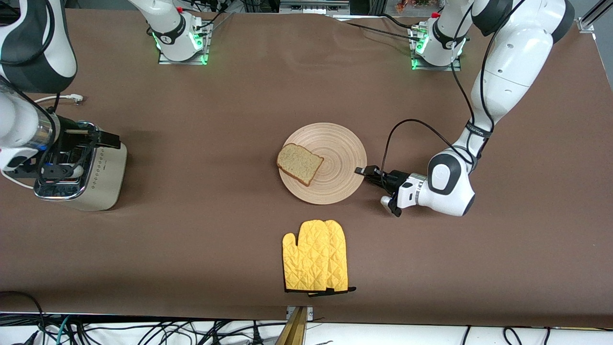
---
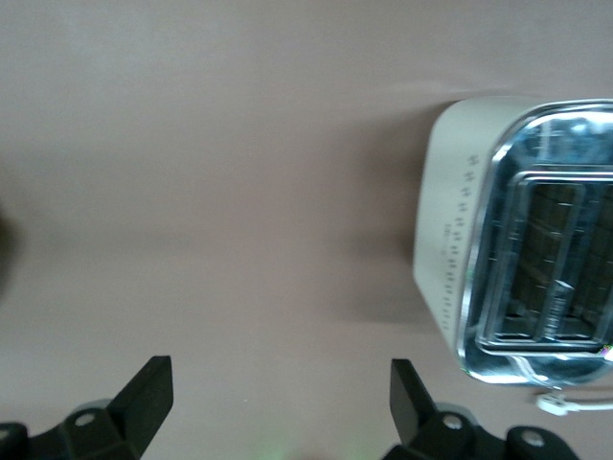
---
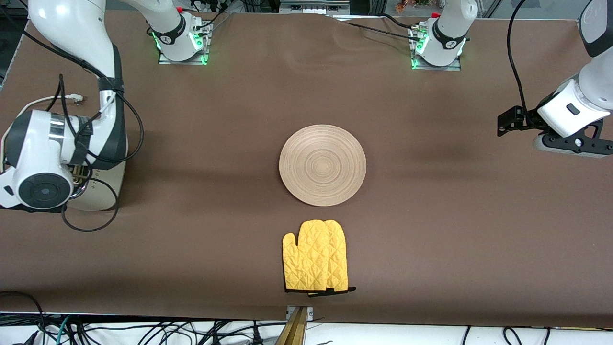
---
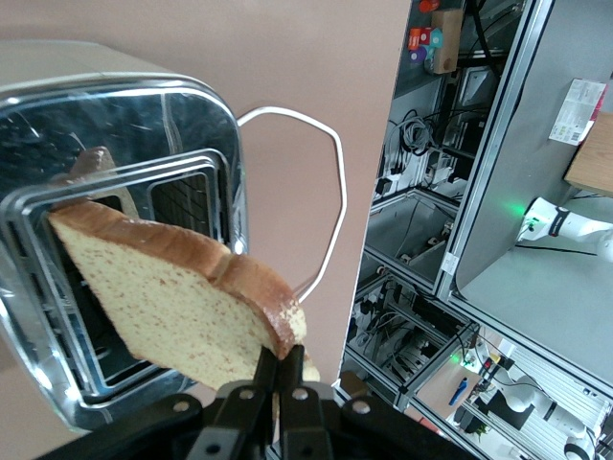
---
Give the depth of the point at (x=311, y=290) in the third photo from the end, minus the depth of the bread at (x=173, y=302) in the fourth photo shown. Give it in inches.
14.3 inches

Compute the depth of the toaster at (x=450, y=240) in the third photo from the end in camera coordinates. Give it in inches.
approximately 13.4 inches

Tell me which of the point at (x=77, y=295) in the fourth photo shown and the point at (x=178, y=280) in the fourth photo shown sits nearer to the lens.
the point at (x=178, y=280) in the fourth photo shown

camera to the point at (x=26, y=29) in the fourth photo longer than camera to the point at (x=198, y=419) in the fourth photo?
yes

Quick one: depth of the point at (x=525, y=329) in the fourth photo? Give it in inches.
approximately 53.6 inches

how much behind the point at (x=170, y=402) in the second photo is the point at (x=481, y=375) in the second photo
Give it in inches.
approximately 7.0 inches

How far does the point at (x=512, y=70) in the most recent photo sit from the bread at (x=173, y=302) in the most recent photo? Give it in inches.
approximately 45.2 inches

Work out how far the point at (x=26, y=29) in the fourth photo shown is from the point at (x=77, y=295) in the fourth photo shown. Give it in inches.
approximately 8.7 inches

